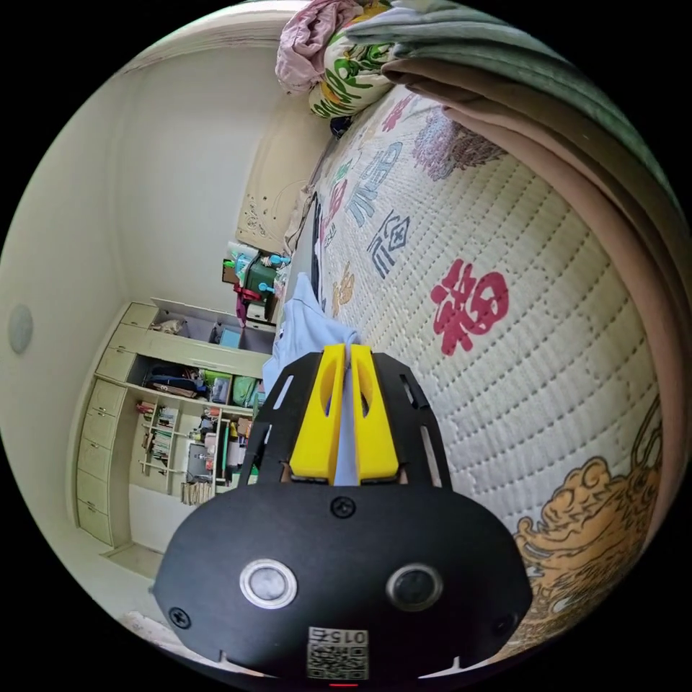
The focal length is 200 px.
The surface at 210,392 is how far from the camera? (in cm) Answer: Around 250.1 centimeters.
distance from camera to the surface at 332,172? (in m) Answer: I'd say 0.738 meters.
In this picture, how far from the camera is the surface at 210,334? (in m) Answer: 2.925 meters.
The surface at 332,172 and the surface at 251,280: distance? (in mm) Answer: Around 1642 millimeters, point to point.
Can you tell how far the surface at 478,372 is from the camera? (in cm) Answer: 8.8 centimeters, roughly.
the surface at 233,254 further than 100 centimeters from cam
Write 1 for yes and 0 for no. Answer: 1
